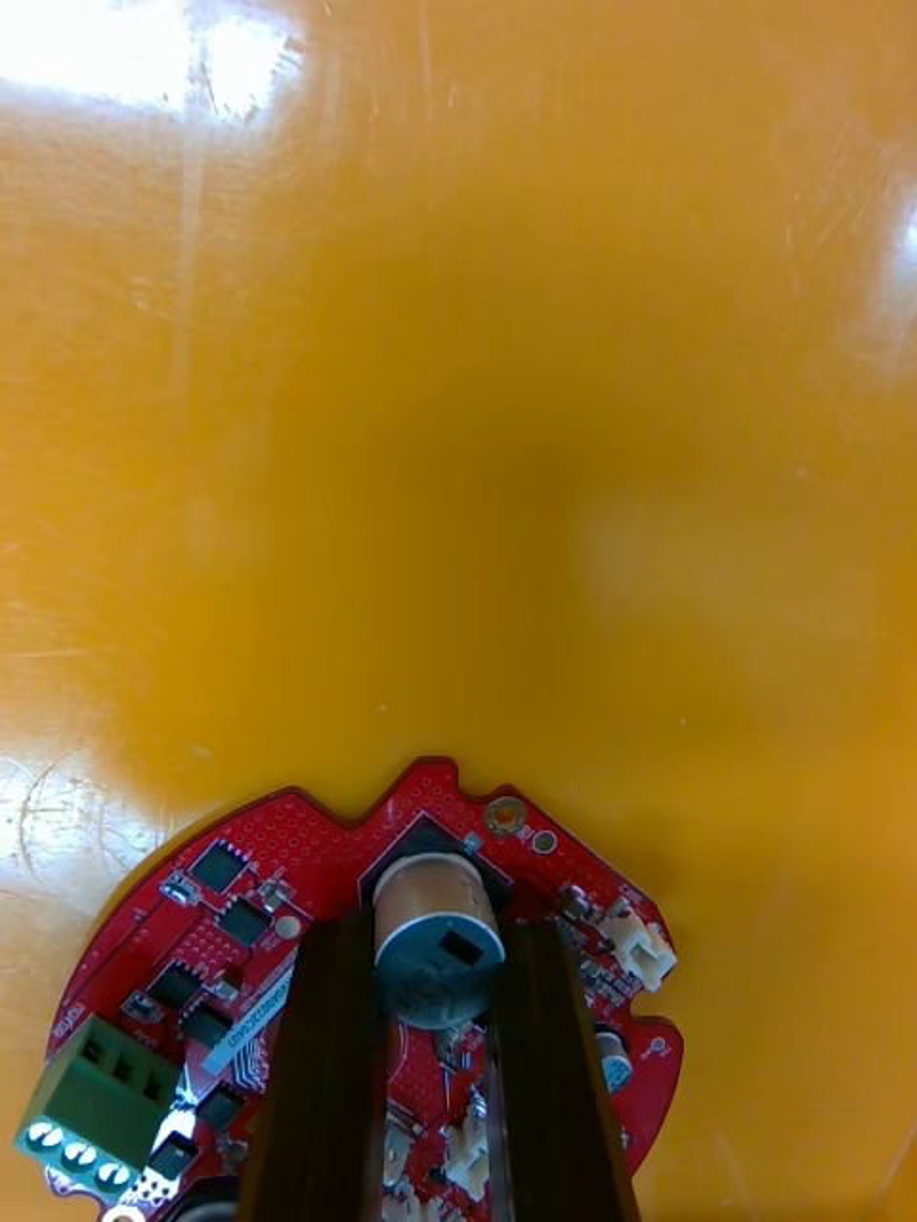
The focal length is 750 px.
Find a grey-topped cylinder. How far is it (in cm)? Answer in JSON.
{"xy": [434, 965], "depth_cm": 9.3}
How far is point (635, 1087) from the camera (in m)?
0.127
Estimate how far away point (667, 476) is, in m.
0.092
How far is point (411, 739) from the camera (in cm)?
10.0
